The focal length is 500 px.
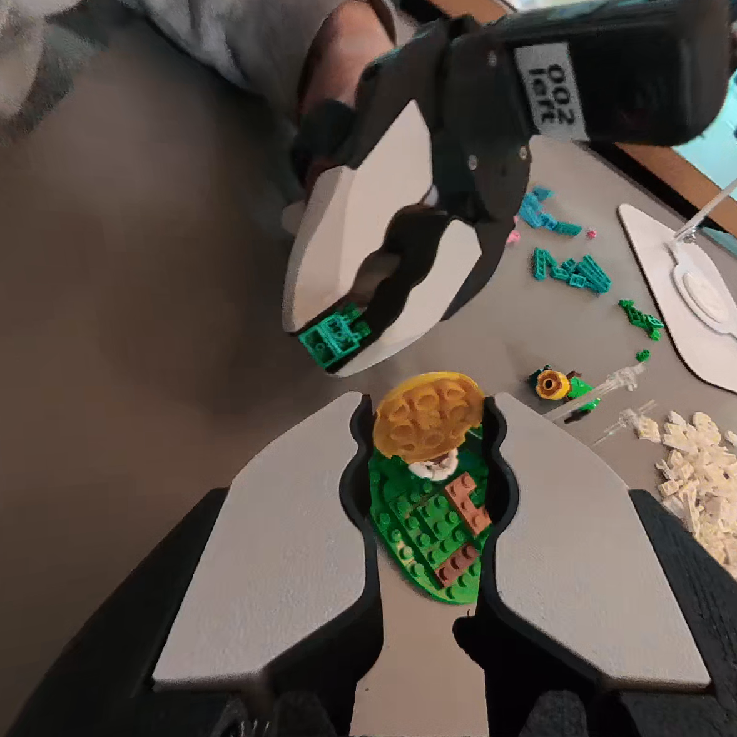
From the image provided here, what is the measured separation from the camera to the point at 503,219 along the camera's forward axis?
0.232 metres

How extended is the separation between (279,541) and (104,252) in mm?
178

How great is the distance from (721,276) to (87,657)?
26.72 inches

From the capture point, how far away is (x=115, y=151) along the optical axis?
0.254m

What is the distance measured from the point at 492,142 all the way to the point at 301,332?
120mm

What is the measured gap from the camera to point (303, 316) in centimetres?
17.4

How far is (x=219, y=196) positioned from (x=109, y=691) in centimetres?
24.0

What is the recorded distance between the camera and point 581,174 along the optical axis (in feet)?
1.715

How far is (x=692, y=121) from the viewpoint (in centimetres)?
17.1

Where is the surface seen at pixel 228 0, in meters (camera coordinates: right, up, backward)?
(-0.064, 0.175, -0.282)

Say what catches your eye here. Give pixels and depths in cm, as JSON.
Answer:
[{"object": "round yellow disc", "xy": [428, 419], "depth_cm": 13.1}]

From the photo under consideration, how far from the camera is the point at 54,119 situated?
0.814ft

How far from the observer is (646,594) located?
65 mm

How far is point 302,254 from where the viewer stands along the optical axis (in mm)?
175

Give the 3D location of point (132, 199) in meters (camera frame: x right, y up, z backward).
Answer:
(-0.098, 0.069, -0.242)
